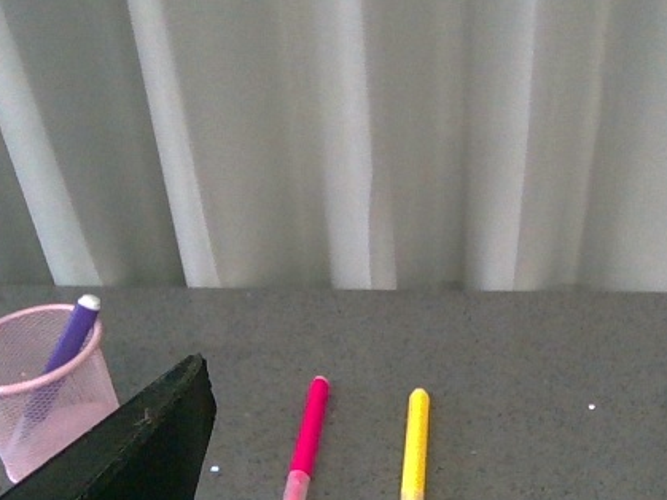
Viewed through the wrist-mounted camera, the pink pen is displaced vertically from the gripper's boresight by 11.5 inches down.
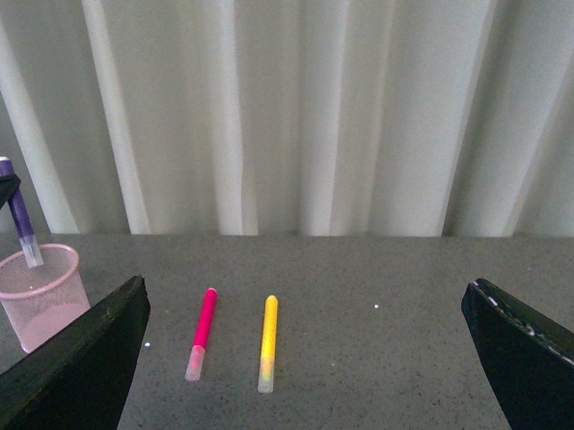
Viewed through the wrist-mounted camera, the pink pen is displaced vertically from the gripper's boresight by 11.5 inches down.
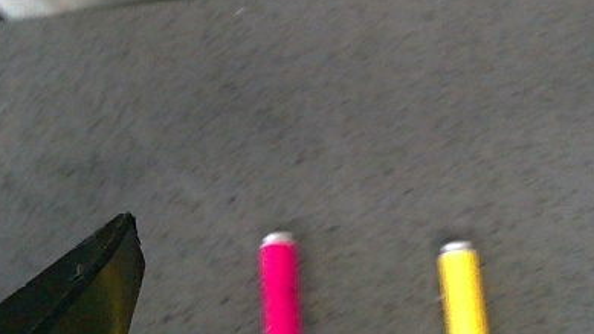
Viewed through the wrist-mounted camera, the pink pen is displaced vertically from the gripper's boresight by 5.1 inches down.
